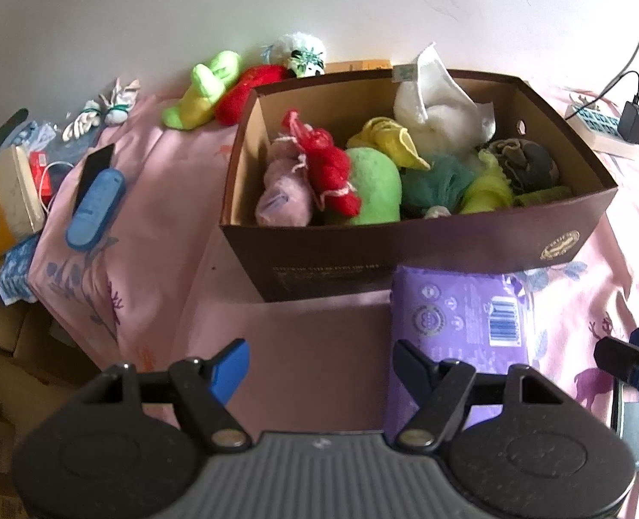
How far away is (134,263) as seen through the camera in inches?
13.67

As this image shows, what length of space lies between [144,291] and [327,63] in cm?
51.5

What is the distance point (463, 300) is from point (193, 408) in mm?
179

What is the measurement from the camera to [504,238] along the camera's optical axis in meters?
0.20

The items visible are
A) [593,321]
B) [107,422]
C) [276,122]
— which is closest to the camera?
[107,422]

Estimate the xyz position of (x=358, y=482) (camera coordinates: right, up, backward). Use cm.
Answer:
(0.7, -4.1, -4.8)

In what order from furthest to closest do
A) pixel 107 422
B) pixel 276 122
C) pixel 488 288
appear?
pixel 276 122 → pixel 488 288 → pixel 107 422

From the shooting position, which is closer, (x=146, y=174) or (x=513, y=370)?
(x=513, y=370)

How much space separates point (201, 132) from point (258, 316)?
37.0 cm

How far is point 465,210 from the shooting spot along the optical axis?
26.0cm

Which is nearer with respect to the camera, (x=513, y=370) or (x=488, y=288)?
(x=513, y=370)

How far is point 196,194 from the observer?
15.88 inches

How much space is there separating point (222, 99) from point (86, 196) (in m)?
0.27

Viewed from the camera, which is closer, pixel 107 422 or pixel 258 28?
pixel 107 422

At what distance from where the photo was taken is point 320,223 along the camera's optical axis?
248mm

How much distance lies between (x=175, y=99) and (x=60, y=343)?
92.0 cm

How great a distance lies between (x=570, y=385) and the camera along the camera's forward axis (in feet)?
0.64

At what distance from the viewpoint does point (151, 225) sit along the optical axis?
37.9cm

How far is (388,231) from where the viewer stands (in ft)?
0.60

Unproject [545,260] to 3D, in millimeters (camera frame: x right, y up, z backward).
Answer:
(211, 1, -245)

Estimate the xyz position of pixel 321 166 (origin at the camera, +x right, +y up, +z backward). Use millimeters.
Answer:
(1, 69, -229)

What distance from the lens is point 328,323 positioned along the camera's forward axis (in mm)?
266

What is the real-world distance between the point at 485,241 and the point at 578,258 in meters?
0.17
